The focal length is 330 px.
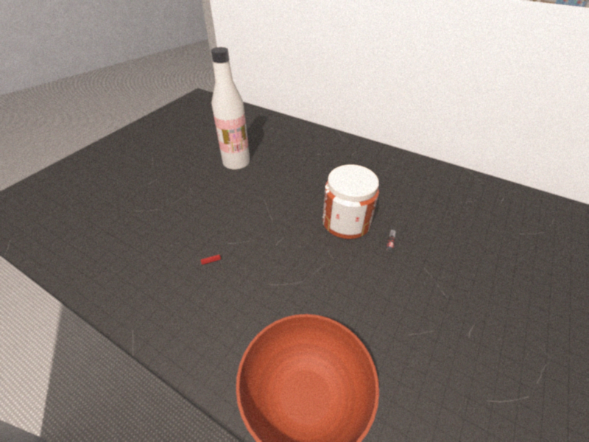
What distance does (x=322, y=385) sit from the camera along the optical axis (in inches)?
15.63

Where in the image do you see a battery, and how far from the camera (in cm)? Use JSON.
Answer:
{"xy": [391, 241], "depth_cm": 55.1}

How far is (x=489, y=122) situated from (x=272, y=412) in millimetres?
749

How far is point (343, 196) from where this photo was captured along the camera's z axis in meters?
0.504

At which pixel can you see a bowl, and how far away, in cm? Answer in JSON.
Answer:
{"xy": [307, 383], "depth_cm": 39.9}

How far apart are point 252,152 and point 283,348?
478 millimetres

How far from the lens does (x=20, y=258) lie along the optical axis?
21.16 inches

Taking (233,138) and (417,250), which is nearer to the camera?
(417,250)

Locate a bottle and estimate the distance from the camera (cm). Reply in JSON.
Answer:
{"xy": [229, 113], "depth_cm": 61.9}

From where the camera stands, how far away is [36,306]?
4.377 ft

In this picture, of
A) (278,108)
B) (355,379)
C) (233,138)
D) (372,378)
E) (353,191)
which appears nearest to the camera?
(372,378)

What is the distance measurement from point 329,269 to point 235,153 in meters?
0.324

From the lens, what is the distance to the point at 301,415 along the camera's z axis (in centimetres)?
37.4

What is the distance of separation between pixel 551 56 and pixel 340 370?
0.696 metres

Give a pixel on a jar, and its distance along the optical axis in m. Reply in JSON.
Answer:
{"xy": [350, 201], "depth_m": 0.509}

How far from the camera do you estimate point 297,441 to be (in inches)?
13.76

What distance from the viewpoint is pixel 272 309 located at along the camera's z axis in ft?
1.552

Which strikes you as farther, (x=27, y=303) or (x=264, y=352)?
(x=27, y=303)

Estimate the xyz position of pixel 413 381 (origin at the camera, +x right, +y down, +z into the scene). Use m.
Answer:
(0.147, 0.198, 0.404)

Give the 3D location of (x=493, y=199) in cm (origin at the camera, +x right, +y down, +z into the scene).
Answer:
(39.0, -4.3, 64.2)

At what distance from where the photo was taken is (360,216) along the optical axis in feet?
1.723
